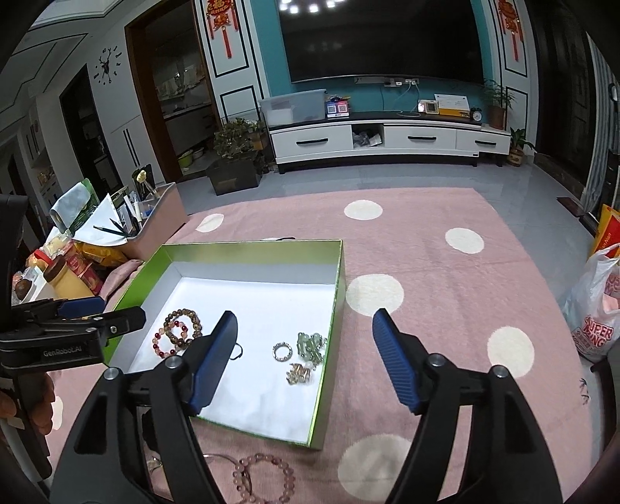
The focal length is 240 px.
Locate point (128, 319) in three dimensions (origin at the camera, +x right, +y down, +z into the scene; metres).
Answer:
(-0.133, 0.050, 0.136)

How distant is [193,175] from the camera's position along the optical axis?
2399mm

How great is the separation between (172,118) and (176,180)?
91.0 cm

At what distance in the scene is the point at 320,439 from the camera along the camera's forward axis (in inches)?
5.61

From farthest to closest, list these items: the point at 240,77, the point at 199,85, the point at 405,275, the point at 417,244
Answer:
the point at 199,85
the point at 240,77
the point at 417,244
the point at 405,275

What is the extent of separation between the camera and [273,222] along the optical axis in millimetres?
448

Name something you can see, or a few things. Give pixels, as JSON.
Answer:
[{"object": "pink beaded bracelet", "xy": [264, 479]}]

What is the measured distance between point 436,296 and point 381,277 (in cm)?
7.8

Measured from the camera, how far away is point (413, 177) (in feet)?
4.881

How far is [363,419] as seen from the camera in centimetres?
17.2

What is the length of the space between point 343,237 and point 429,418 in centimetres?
34.4

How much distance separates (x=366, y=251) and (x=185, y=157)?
3.197 metres

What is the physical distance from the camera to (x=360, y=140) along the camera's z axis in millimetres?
1620

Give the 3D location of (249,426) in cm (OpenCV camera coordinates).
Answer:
(-5.5, 16.7, 17.9)

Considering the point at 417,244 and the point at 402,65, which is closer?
the point at 417,244

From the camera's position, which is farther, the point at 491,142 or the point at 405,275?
the point at 491,142

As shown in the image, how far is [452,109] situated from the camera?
1.469 meters

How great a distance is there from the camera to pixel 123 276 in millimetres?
380
